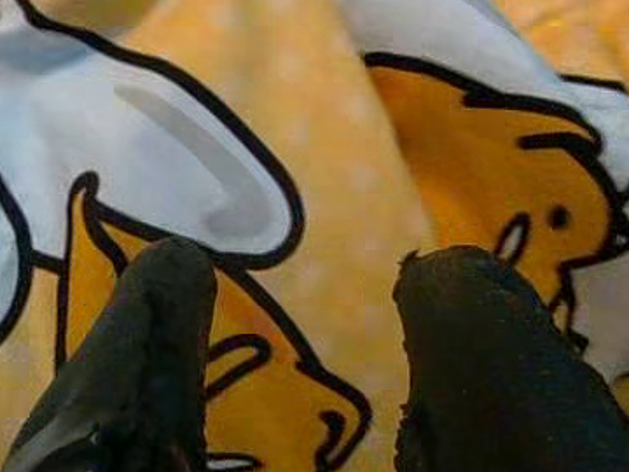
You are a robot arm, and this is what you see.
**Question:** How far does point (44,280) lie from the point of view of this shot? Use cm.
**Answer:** 25.5 cm.

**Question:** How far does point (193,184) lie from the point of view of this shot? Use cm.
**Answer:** 26.0 cm.

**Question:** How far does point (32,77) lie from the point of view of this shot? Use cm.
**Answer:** 27.0 cm.

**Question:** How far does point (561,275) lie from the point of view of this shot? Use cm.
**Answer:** 29.8 cm.

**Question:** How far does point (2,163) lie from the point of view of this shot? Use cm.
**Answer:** 26.1 cm.

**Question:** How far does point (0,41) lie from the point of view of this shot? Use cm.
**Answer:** 26.5 cm.

